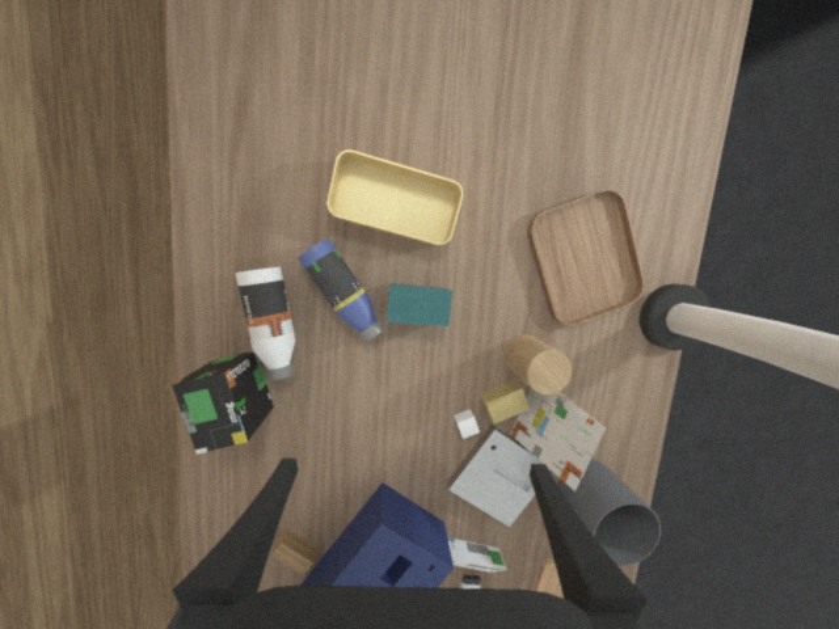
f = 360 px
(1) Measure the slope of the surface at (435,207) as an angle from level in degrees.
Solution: 0°
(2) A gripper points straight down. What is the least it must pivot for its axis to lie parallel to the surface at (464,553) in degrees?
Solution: 0°
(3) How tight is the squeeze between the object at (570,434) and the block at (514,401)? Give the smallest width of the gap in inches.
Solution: 0.2in
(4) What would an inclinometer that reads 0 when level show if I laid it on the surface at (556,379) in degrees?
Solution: 0°
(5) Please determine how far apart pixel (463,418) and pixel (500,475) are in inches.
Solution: 4.0in
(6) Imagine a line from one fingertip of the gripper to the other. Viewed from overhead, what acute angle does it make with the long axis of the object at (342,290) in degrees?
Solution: 55°
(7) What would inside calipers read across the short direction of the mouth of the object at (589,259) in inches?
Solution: 4.9in
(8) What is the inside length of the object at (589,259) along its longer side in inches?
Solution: 5.9in
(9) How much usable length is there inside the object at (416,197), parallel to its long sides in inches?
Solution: 5.6in
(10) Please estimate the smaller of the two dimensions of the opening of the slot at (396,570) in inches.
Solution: 0.8in
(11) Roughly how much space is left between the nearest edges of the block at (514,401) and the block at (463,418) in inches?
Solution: 0.8in
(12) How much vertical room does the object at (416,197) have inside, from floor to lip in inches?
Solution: 1.4in
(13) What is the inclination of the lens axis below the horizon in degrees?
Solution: 79°
